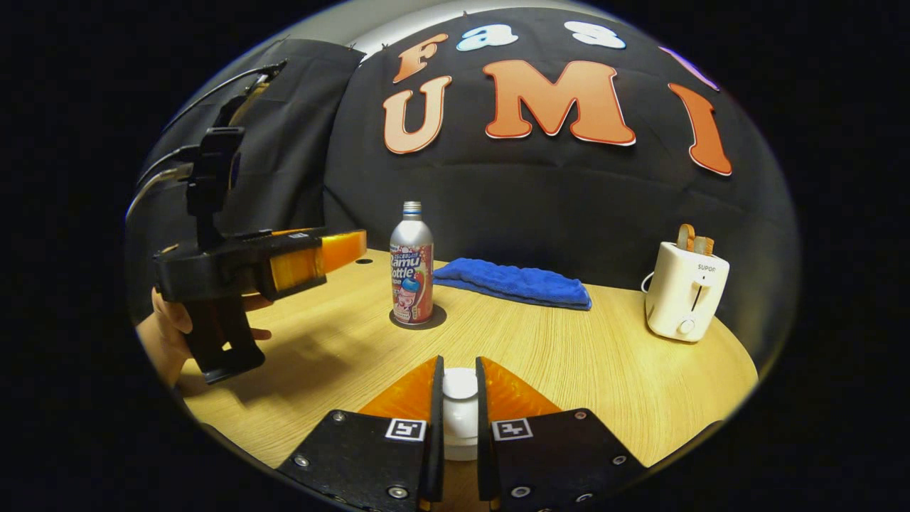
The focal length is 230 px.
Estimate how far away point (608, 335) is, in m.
0.28
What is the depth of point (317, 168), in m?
0.75
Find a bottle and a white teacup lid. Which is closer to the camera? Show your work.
Bottle: at (411, 274), depth ≈ 30.0 cm
White teacup lid: at (460, 388), depth ≈ 11.0 cm
Compare the depths: 11.0 < 30.0
Answer: white teacup lid
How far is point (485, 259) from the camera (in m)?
0.61
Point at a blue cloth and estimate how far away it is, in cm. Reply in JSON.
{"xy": [512, 282], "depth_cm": 44.7}
